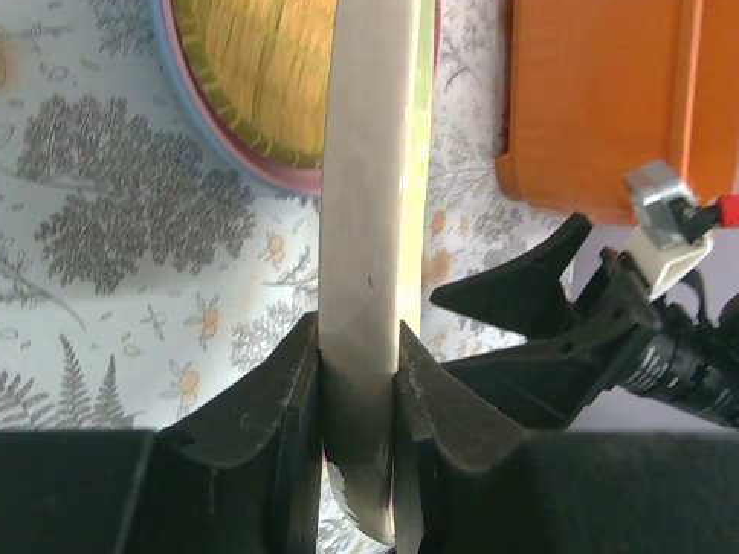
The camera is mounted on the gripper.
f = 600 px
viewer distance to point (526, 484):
3.4 centimeters
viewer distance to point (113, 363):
28.8 centimeters
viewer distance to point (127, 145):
27.5 centimeters
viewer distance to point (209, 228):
32.0 centimeters
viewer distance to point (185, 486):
3.9 centimeters
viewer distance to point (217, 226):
32.3 centimeters
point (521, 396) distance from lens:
35.1 centimeters
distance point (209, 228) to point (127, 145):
6.3 centimeters
